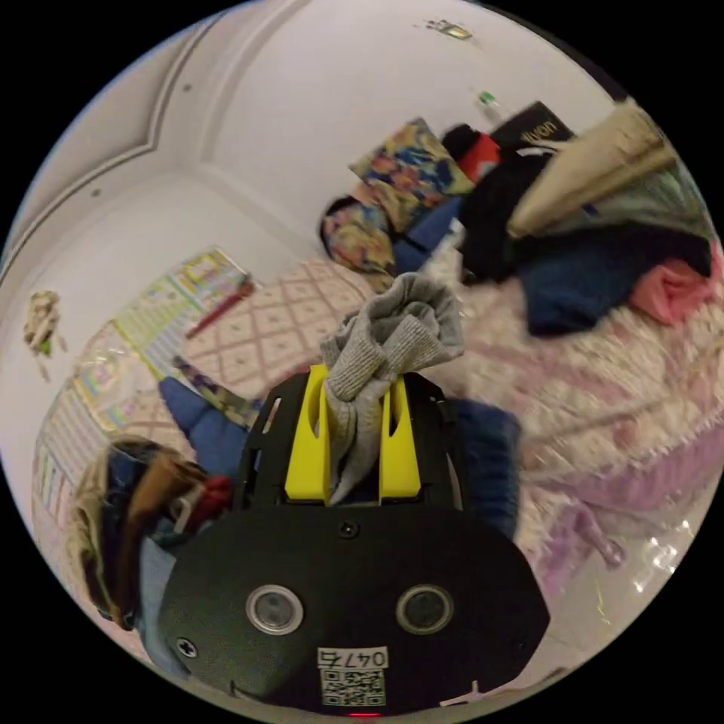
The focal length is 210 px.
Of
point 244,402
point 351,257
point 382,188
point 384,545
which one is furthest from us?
point 351,257

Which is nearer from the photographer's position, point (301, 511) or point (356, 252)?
point (301, 511)

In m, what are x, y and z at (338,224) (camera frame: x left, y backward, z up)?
(0.171, -1.229, 0.955)

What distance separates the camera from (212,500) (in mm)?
235

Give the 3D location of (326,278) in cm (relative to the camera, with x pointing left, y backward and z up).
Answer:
(21.2, -114.6, 50.8)

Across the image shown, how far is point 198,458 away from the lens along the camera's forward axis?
55.8 cm

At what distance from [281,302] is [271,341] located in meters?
0.259

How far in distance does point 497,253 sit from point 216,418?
979 millimetres

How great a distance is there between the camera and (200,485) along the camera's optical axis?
231 mm

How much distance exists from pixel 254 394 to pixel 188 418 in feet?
1.069

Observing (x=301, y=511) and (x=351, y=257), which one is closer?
(x=301, y=511)

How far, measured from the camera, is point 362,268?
126.0 cm

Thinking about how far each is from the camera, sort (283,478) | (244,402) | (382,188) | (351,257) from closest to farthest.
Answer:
(283,478) < (244,402) < (382,188) < (351,257)

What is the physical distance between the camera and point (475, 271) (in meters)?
0.385

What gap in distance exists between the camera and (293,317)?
0.934 metres

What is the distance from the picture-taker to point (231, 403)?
2.289ft

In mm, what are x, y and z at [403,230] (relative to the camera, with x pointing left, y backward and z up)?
(-239, -1120, 829)

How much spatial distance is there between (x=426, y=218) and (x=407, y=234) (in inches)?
6.29

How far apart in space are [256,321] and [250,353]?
7.32 inches

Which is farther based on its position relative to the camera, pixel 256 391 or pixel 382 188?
pixel 382 188

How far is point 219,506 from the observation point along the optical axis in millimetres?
244

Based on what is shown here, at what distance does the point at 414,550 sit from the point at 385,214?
4.717ft

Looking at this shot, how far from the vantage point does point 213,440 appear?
24.01 inches
